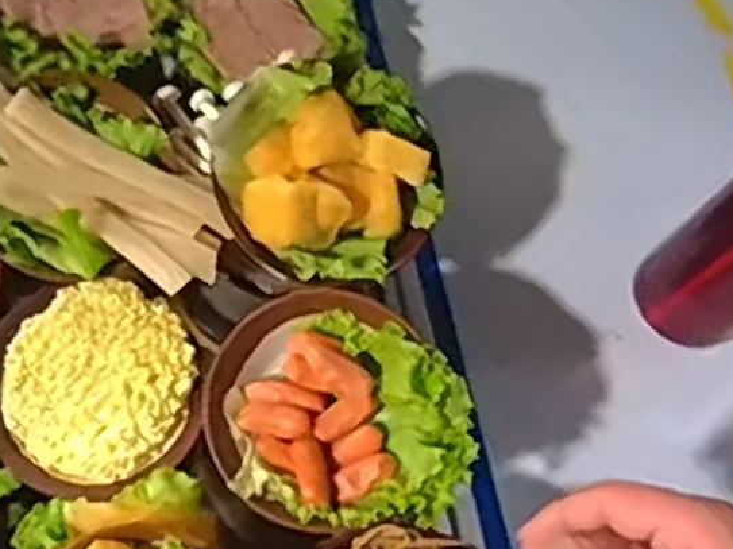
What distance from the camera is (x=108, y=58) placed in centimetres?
66.1

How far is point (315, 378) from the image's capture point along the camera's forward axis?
1.877 feet

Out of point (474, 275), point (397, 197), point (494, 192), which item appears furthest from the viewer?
point (494, 192)

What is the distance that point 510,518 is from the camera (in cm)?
68.1

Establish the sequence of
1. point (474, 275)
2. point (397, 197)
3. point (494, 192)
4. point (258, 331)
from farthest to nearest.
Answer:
point (494, 192), point (474, 275), point (397, 197), point (258, 331)

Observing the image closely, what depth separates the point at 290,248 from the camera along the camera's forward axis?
1.911 ft

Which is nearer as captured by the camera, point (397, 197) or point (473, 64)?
point (397, 197)

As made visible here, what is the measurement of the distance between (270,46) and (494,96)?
0.189 meters

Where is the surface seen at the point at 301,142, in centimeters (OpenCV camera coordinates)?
(-4.0, -7.7, 59.1)

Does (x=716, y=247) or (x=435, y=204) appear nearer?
(x=435, y=204)

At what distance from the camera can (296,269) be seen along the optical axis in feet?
1.932

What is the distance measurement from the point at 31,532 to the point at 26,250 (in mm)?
167

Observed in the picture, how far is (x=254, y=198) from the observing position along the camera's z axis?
1.885 ft

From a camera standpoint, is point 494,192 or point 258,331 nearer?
point 258,331

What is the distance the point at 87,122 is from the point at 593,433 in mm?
395

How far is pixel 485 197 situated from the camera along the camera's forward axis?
819mm

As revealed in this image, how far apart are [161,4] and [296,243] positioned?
23.8cm

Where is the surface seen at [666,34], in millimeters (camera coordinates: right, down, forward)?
(227, -188, 860)

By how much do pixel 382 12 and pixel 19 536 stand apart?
0.509m

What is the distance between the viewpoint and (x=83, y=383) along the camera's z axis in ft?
1.929

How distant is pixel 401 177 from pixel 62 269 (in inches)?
8.24

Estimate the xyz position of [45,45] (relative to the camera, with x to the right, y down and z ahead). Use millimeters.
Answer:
(-220, -158, 663)

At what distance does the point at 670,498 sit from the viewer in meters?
0.439
